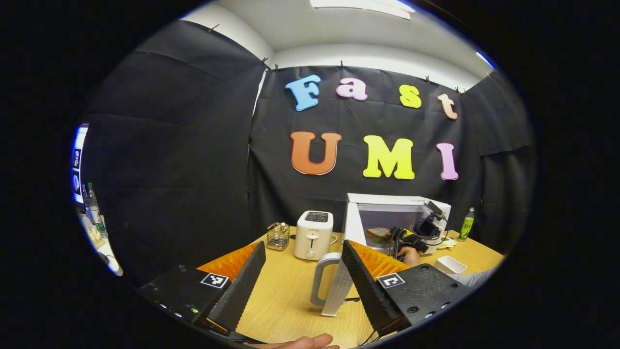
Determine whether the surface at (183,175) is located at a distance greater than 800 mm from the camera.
No.

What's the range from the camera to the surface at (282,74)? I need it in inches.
36.9 in.

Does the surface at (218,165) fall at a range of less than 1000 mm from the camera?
Yes.

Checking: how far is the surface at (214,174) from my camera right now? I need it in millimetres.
690 mm.

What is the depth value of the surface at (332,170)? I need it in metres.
0.865 m.

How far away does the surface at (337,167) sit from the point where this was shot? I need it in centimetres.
86.4 cm.

